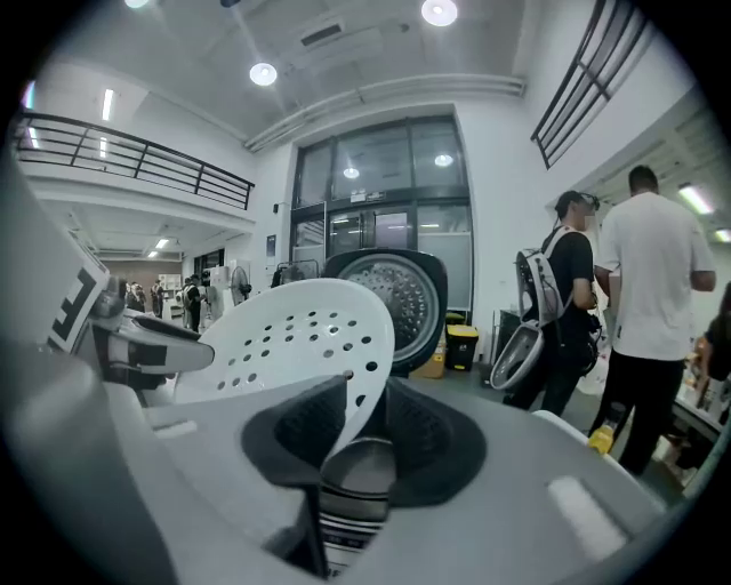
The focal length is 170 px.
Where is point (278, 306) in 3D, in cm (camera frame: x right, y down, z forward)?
(-12.9, 2.0, 23.2)

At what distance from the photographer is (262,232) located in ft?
11.153

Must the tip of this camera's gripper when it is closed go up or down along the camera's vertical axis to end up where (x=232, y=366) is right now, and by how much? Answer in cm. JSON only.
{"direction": "down", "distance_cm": 3.7}

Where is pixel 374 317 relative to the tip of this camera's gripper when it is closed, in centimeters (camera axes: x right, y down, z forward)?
(1.2, -3.3, 3.6)

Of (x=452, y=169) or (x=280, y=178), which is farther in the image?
(x=280, y=178)

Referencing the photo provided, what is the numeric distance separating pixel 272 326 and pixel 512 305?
2.524 metres

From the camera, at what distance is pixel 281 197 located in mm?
3184

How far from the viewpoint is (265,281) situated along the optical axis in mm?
3411

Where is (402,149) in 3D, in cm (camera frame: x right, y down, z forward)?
(65.3, -270.5, 265.5)

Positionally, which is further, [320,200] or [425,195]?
[320,200]

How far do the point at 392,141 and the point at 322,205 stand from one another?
1884mm

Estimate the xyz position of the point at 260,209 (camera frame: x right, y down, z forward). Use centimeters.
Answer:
(-246.6, -192.9, 338.8)

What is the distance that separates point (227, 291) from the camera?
3264 mm

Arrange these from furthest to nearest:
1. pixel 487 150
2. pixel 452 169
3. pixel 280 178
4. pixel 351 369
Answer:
pixel 280 178, pixel 452 169, pixel 487 150, pixel 351 369

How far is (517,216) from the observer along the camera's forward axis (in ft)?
6.209

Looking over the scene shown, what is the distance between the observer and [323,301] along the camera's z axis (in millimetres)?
231

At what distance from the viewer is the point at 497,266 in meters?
2.071

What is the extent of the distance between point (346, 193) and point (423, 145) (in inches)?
67.75

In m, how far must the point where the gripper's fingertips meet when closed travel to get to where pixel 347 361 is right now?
0.033

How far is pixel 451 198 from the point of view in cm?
242.6

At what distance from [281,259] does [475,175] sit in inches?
148.46

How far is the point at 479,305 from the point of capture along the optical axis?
2.196 meters

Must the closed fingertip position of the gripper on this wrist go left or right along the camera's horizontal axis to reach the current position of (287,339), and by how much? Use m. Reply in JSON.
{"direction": "left", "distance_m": 0.099}

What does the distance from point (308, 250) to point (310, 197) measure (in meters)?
1.202

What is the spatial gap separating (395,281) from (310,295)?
0.577 ft

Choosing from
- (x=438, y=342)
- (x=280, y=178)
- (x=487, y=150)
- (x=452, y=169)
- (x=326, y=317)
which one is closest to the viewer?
(x=326, y=317)
